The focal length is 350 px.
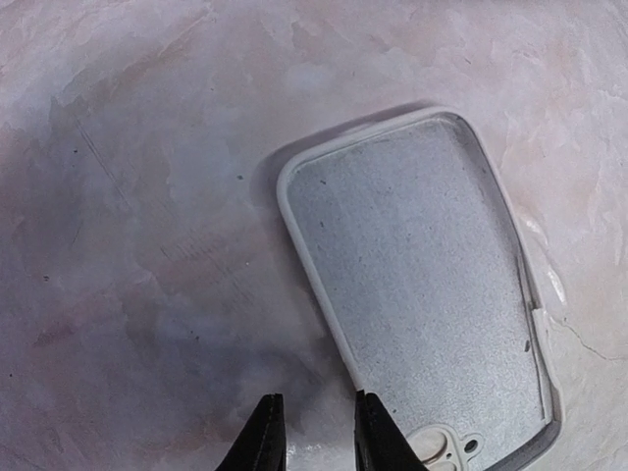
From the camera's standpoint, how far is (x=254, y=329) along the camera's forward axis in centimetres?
11.4

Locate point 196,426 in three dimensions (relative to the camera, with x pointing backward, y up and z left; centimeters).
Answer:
(-11.0, -7.0, 4.4)

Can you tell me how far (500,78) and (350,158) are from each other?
8.1 cm

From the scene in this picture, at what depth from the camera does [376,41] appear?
0.123 m

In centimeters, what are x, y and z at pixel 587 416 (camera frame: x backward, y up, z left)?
(-11.9, -9.0, -13.6)

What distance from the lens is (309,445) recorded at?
112mm

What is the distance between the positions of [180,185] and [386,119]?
0.256 feet

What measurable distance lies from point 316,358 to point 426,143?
0.284 feet

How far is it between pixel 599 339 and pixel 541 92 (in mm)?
119

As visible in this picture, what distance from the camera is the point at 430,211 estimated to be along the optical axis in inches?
4.71

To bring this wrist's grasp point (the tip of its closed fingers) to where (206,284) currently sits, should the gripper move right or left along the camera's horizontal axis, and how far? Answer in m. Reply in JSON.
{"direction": "left", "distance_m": 0.038}

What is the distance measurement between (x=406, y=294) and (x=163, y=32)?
14.3 cm

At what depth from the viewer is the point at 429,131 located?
0.122 m

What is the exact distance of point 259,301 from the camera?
11.4 centimetres

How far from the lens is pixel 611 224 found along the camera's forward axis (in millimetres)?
125

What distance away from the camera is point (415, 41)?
12.4cm

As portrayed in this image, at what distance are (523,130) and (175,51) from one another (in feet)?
0.486

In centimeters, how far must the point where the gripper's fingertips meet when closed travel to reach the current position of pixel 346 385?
2.2

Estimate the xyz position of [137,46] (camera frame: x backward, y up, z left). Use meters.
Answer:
(-0.118, 0.080, 0.075)

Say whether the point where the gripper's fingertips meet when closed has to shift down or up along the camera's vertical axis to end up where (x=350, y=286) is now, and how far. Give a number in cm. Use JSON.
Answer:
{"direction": "up", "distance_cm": 3.4}

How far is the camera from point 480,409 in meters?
0.116

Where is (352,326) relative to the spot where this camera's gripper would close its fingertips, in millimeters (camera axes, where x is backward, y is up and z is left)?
(-21, 20, -12)
